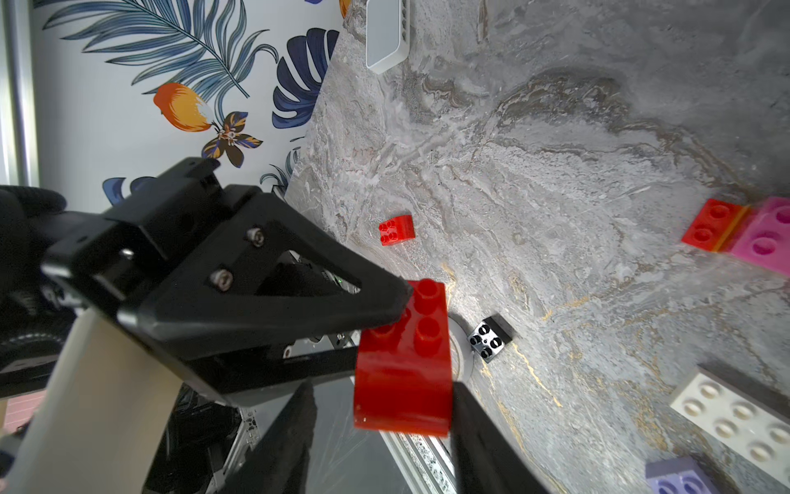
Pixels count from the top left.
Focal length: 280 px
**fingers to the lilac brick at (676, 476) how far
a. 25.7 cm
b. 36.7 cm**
a

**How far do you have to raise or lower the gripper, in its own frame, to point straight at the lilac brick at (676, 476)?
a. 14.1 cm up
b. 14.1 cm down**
b

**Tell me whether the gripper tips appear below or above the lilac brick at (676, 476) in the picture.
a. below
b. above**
b

